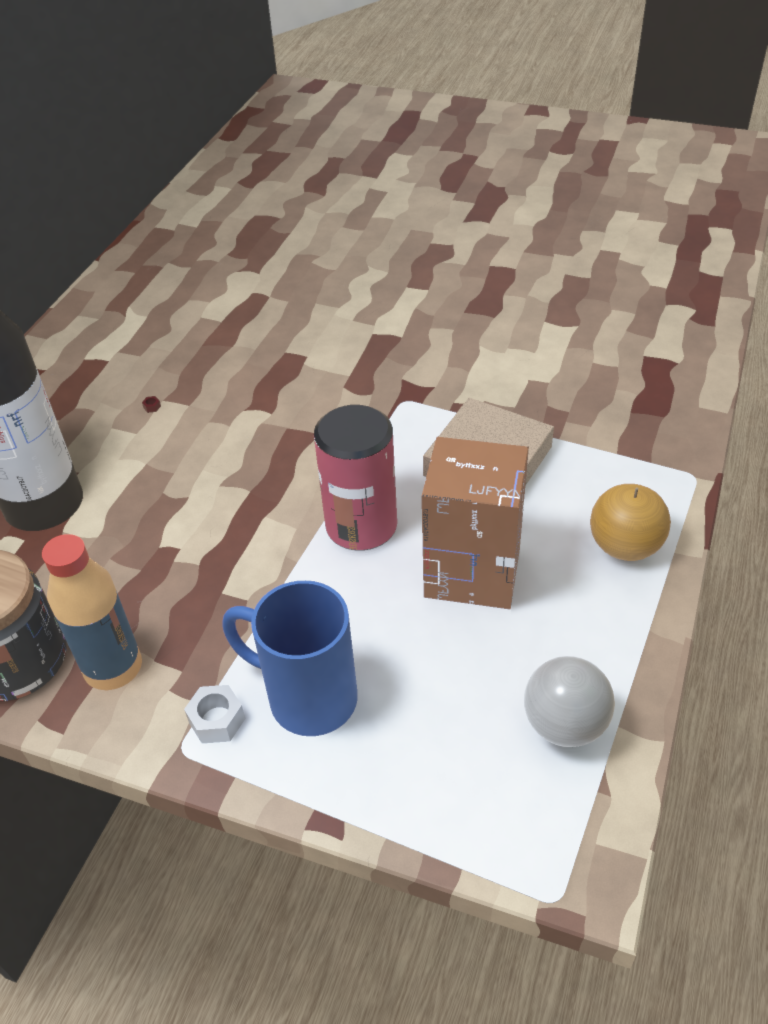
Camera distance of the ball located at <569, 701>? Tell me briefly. Along the camera's viewing axis, the ball located at <569, 701> is 71.1 centimetres out.
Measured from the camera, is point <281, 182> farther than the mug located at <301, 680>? Yes
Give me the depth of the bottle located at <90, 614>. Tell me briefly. In camera coordinates, the bottle located at <90, 614> has a depth of 73.8 centimetres.
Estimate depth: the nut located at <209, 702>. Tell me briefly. The nut located at <209, 702> has a depth from the camera of 78.3 centimetres.
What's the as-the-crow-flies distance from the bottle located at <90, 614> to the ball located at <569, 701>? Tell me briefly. distance from the bottle located at <90, 614> to the ball located at <569, 701> is roughly 35.5 centimetres
